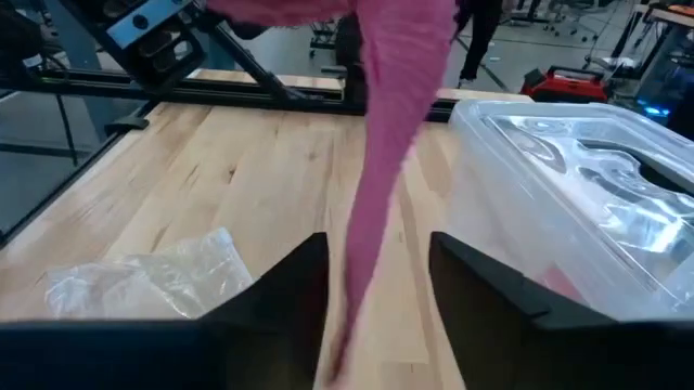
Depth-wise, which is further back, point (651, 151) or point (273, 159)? Point (273, 159)
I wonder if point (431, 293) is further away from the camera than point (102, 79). Nope
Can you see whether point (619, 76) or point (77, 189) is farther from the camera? Point (619, 76)
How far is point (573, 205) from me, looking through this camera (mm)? 207 mm
